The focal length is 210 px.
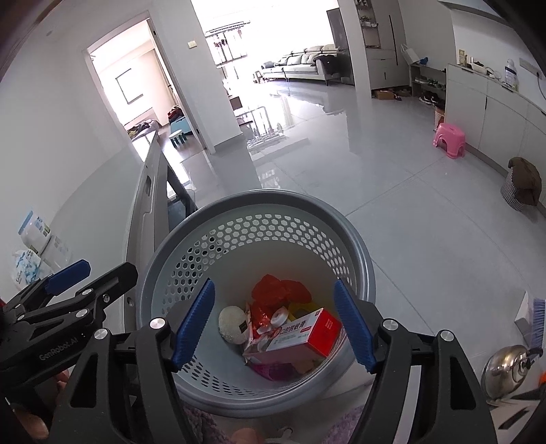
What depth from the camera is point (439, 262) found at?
2.645 feet

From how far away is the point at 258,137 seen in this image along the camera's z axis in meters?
2.20

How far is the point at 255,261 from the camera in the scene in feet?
1.12

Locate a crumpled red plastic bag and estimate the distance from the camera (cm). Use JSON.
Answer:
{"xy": [280, 290], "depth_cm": 36.7}

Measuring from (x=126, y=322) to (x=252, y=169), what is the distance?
66.73 inches

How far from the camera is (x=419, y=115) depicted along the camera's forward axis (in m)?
1.88

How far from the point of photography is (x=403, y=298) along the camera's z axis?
0.77 m

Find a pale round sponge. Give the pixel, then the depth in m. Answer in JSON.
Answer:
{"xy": [232, 323], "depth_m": 0.355}

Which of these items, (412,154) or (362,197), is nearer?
(362,197)

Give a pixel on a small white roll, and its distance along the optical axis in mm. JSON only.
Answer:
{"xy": [279, 316], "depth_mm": 375}

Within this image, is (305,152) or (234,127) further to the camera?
(234,127)

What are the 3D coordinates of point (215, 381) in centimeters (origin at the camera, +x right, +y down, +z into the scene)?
(-7.0, 17.5, 19.5)

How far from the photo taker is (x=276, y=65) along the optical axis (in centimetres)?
481.7

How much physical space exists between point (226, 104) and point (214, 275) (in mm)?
2224

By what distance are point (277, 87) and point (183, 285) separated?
207.00 inches

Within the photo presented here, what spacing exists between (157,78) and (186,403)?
6.52 meters

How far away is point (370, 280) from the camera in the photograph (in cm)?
16.3

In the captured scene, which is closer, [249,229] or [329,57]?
[249,229]

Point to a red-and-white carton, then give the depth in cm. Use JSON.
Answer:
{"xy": [300, 336], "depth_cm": 23.4}

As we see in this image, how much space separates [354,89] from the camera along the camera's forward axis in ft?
9.62

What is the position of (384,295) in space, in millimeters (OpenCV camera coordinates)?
(482, 276, 807)
